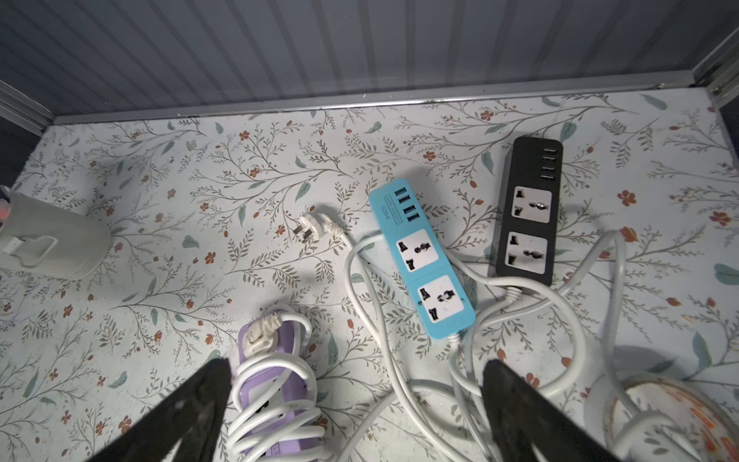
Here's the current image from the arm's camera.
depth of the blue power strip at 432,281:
25.8 centimetres
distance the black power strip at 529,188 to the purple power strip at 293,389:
30.0 centimetres
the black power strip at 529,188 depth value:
27.3 centimetres
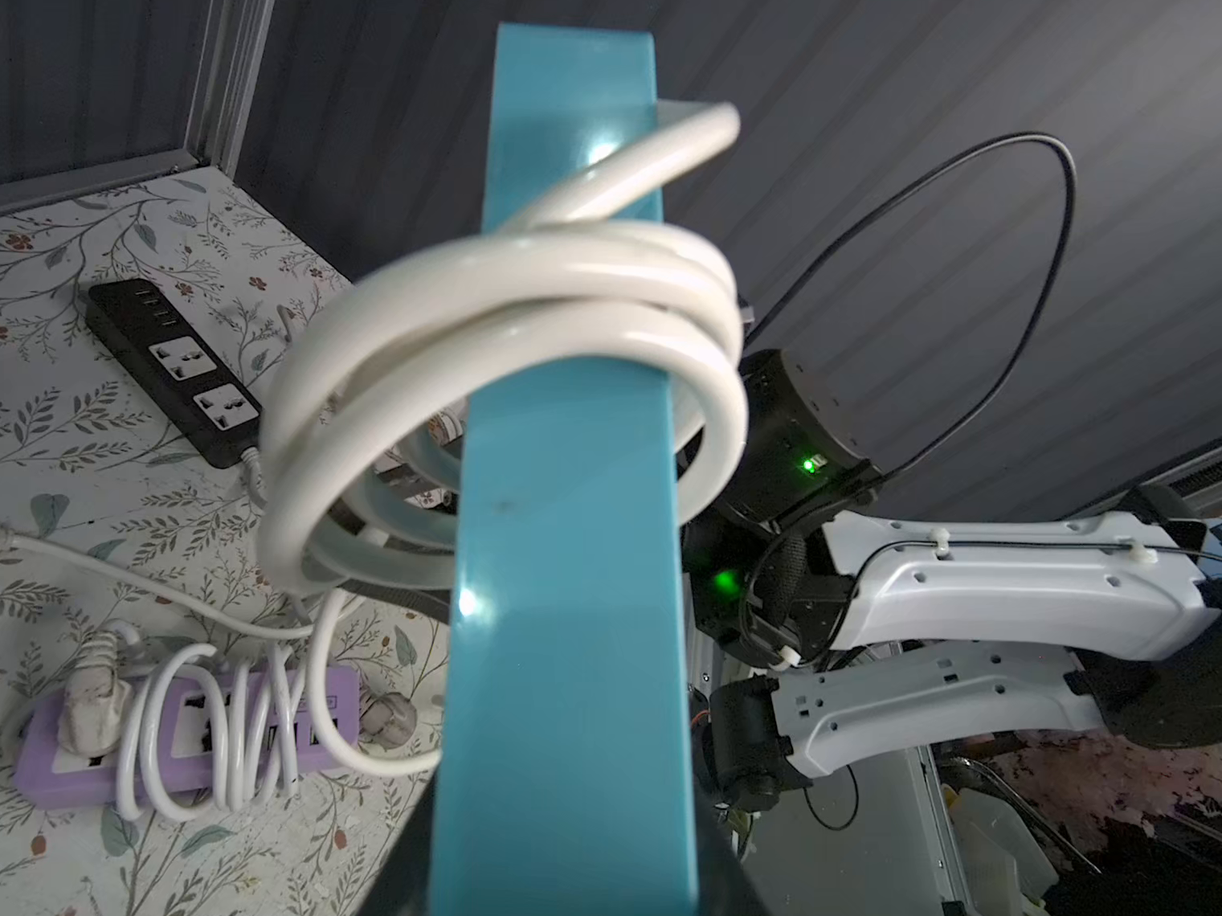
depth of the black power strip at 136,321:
42.1 centimetres
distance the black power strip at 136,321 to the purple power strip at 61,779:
30.7 centimetres
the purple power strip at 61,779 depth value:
26.6 centimetres
